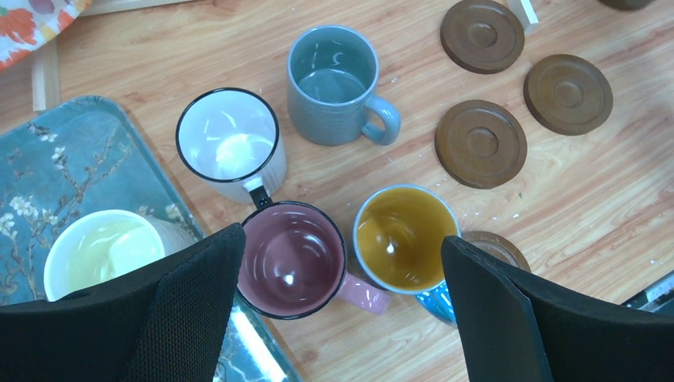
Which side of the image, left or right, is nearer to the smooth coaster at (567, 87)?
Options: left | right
right
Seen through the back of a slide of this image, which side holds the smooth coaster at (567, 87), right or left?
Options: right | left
left
